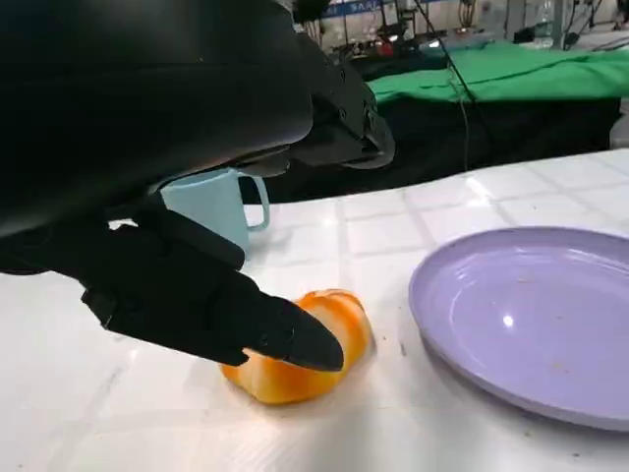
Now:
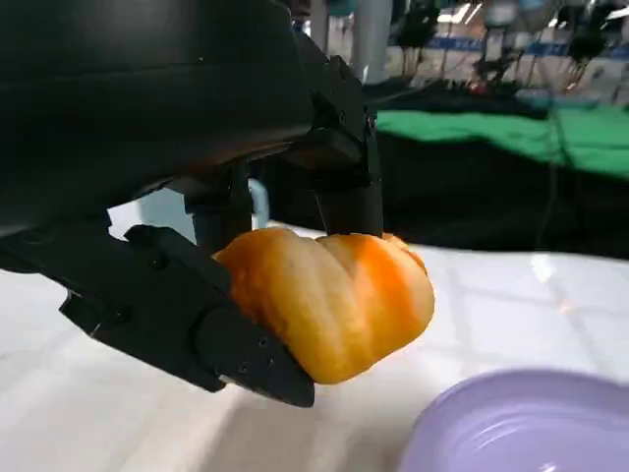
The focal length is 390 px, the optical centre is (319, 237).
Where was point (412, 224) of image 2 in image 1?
[365, 179]
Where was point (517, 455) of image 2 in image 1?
[474, 283]
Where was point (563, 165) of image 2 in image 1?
[470, 101]
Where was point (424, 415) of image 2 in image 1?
[414, 273]
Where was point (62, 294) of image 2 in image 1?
hidden
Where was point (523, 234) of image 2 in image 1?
[453, 164]
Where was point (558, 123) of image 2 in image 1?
[456, 69]
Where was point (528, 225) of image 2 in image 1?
[455, 156]
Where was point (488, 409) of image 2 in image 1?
[452, 264]
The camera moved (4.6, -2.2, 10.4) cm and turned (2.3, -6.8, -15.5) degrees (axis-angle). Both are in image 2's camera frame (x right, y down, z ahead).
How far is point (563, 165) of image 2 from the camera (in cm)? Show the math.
Match in image 1: (470, 101)
Lens distortion: small
Corrected for the turn = (470, 101) rotated by (-2.3, 6.8, 15.5) degrees = (555, 164)
Shift in x = 555 − 563 = -8 px, too small to triangulate
Depth by eye ≈ 53.8 cm
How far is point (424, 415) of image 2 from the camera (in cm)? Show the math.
Match in image 1: (414, 273)
Lens distortion: small
Corrected for the turn = (414, 273) rotated by (-2.3, 6.8, 15.5) degrees = (449, 322)
Shift in y = 322 − 415 = -93 px
Pixels from centre = 322 − 237 = 85 px
Depth = (focal length × move down − pixels from centre × move ahead) / shift = (390 × (-2.2) − 85 × 10.4) / (-93) = (-858 − 884) / (-93) = -1742 / (-93) = 18.7 cm
